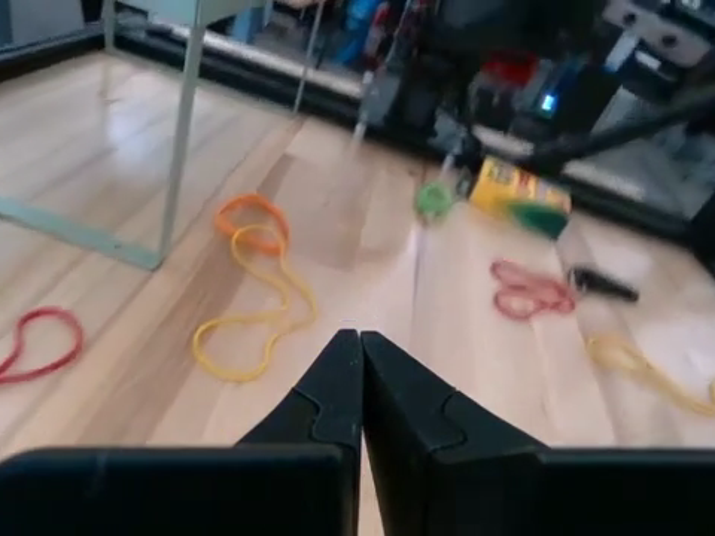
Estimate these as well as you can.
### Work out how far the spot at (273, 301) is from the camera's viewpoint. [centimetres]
~29.3 cm

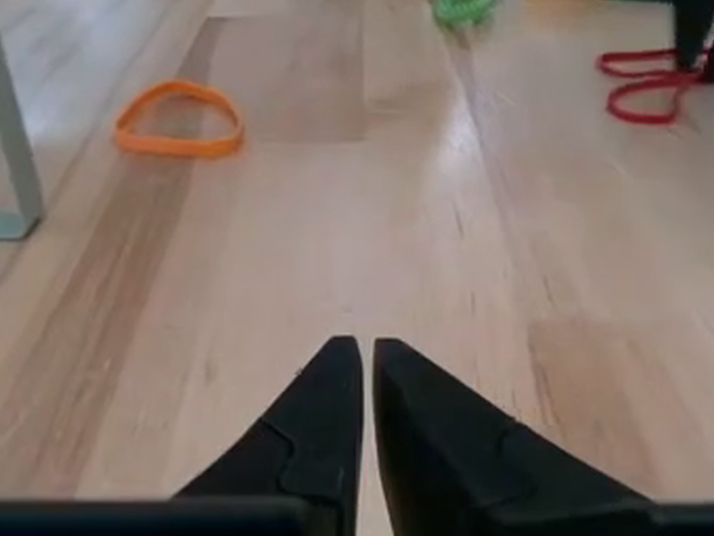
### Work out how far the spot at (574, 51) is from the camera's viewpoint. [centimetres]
~35.2 cm

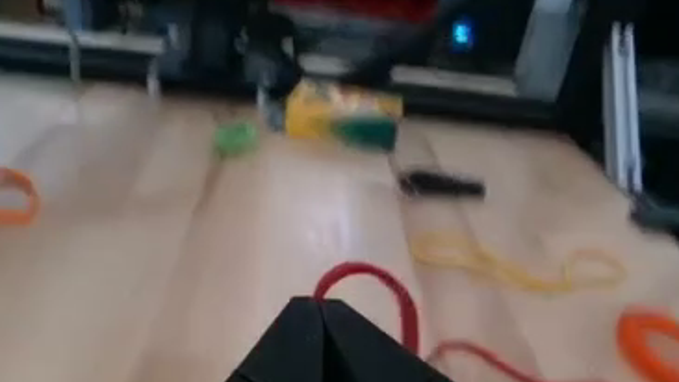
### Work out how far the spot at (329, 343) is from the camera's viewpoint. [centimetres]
~8.5 cm

